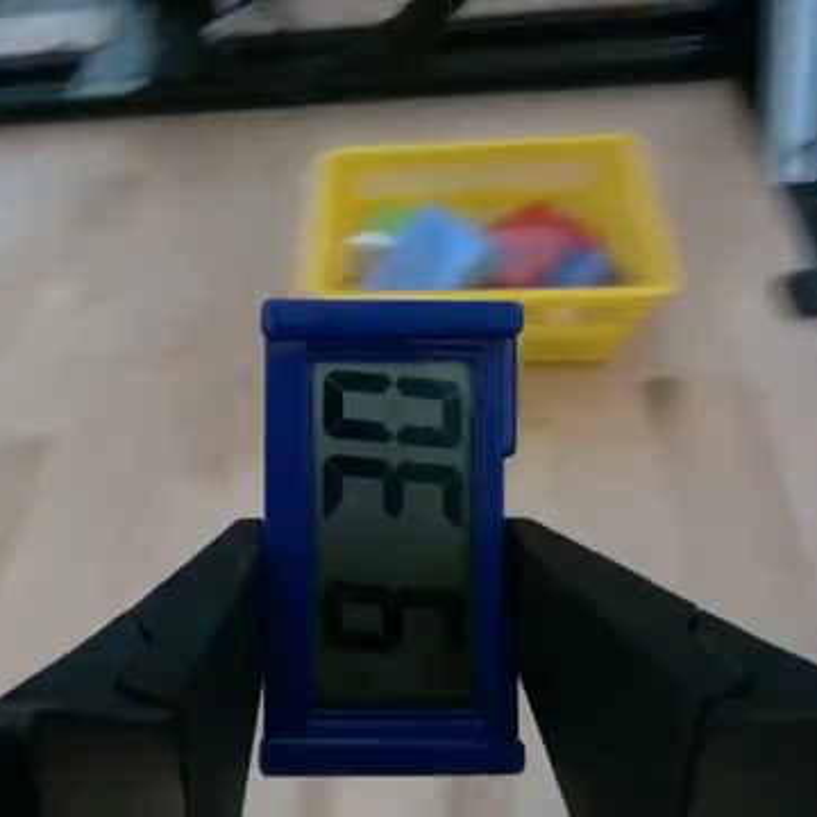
How much does the blue clock measure along its longest side?
(A) 0.13 m
(B) 0.06 m
(C) 0.03 m
-> B
Across, is the blue clock bigger than 0.02 m?
(A) Yes
(B) No
-> A
What's the z-distance of the blue clock from the camera?
(A) 0.05 m
(B) 0.10 m
-> B
